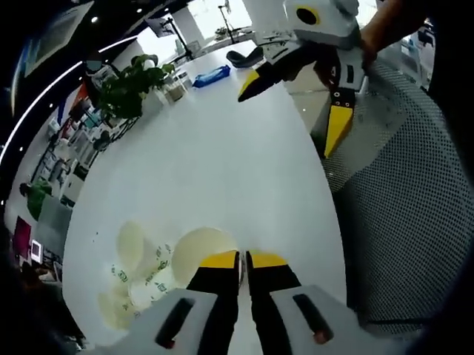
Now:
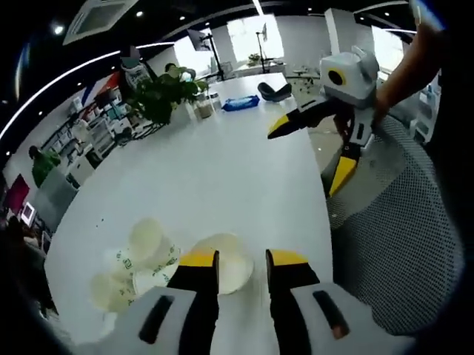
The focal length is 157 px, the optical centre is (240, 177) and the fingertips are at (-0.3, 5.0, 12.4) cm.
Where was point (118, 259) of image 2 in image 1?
[114, 274]
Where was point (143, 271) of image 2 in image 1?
[137, 282]
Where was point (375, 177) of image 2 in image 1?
[375, 129]
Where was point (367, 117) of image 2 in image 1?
[356, 58]
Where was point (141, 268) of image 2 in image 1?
[134, 279]
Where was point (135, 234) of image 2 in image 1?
[120, 243]
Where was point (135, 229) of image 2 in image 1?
[120, 238]
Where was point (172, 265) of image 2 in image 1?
[164, 270]
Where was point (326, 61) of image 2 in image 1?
[292, 0]
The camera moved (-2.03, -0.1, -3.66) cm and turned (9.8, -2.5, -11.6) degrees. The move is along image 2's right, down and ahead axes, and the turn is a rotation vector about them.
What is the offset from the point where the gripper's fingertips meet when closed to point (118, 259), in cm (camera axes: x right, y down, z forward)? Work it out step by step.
Same point in image 1: (114, 274)
Lens distortion: too large to triangulate
Estimated depth ≈ 17.2 cm
Right of the camera ≈ -20.2 cm
Down from the camera ≈ 13.7 cm
From the fingertips = (right, down, depth) - fingertips = (-20.2, 13.7, 17.2) - (-0.3, 5.0, 12.4) = (-19.9, 8.7, 4.8) cm
Between the fingers? no
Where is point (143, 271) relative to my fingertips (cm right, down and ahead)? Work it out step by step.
Same point in image 1: (137, 282)
Lens distortion: too large to triangulate
Estimated depth ≈ 15.8 cm
Right of the camera ≈ -13.7 cm
Down from the camera ≈ 13.3 cm
From the fingertips = (right, down, depth) - fingertips = (-13.7, 13.3, 15.8) - (-0.3, 5.0, 12.4) = (-13.4, 8.3, 3.4) cm
Between the fingers? no
